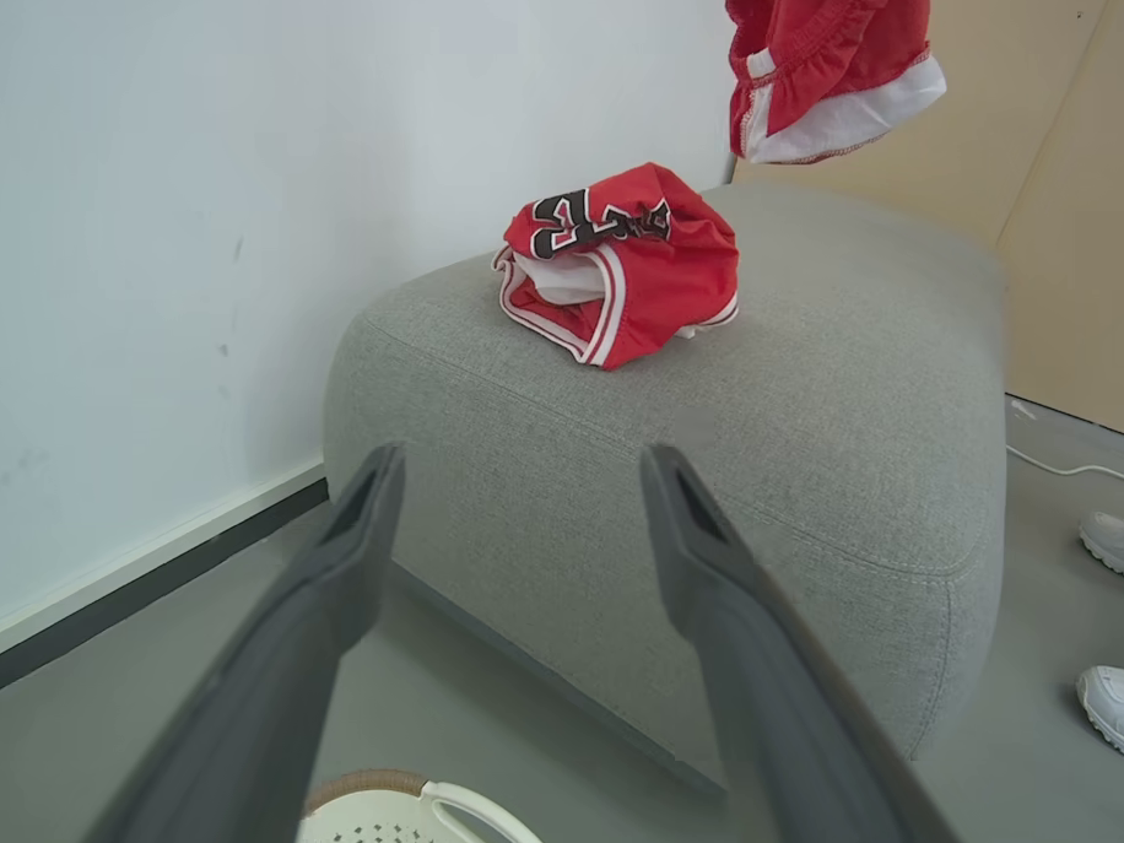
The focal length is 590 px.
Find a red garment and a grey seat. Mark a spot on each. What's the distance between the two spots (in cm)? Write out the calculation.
Red garment: pixel (612, 265), depth ≈ 42.4 cm
Grey seat: pixel (826, 403), depth ≈ 42.6 cm
Gap in the image plane ≈ 18.5 cm
Depth gap = 42.6 - 42.4 = 0.2 cm
Total distance = sqrt(gap in the image plane^2 + depth gap^2) = sqrt(18.5^2 + 0.2^2) = 18.5 cm
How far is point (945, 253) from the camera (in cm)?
86.3
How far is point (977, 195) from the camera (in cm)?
119.0
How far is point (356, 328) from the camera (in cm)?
51.7
